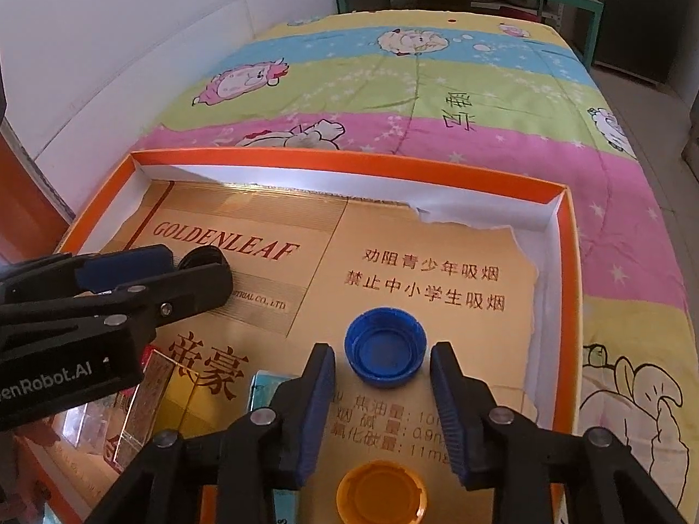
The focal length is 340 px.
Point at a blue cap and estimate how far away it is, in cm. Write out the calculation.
Position in the image: (383, 343)
Opposite edges: (355, 373), (415, 319)
Apparent size = √((415 − 355)² + (373 − 319)²) = 81 px
Real size ≈ 3.0 cm
Distance from the camera = focal length × real size ÷ apparent size = 340 × 3.0 ÷ 81 = 12.6 cm
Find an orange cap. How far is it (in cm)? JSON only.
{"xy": [381, 496], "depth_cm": 9.9}
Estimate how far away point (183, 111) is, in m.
0.293
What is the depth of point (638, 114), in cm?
114.2
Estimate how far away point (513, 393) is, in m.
0.118
